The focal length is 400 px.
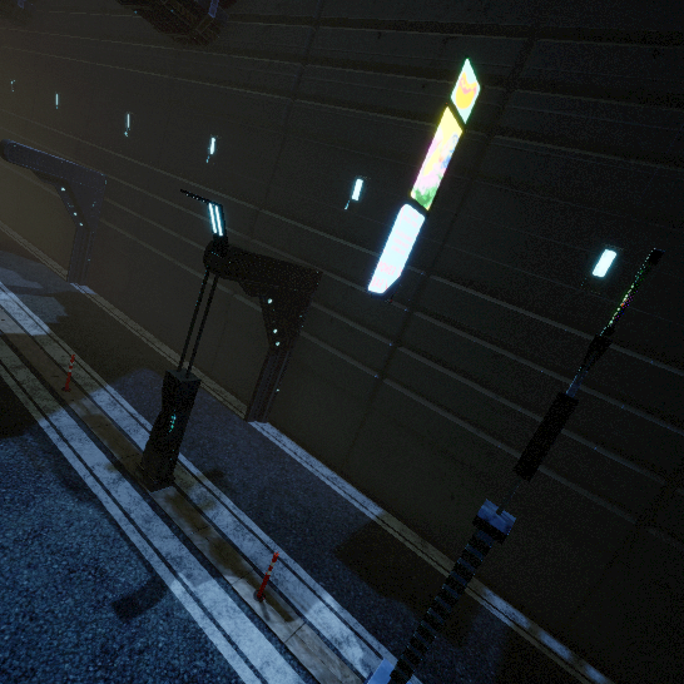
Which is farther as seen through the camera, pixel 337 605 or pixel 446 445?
pixel 446 445

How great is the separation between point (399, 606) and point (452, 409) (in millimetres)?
4291

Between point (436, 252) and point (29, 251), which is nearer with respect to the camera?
point (436, 252)

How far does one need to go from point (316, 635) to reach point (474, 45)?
478 inches

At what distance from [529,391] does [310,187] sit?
8.06m

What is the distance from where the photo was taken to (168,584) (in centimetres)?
598

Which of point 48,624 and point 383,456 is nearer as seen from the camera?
point 48,624

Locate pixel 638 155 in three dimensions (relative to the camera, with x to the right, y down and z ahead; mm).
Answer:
(5452, -3408, 7944)

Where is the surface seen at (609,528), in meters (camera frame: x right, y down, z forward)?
(5.18, 3.64, 7.89)

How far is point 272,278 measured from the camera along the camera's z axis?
9.79 metres

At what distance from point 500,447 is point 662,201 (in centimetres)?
549

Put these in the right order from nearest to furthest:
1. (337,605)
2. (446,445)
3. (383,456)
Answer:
(337,605), (446,445), (383,456)

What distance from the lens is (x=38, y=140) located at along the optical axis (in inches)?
807

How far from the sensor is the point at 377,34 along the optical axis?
34.8 feet

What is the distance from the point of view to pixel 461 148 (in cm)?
950

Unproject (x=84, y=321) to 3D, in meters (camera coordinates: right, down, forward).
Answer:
(-9.43, -0.73, 14.22)

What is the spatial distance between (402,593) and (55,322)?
1348 cm

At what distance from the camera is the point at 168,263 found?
1491 centimetres

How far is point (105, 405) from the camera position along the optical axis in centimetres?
987

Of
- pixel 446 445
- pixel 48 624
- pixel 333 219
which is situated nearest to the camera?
pixel 48 624

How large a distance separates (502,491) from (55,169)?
62.2ft

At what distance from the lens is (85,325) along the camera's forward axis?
14.0 metres

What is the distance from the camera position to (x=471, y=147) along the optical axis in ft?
30.8
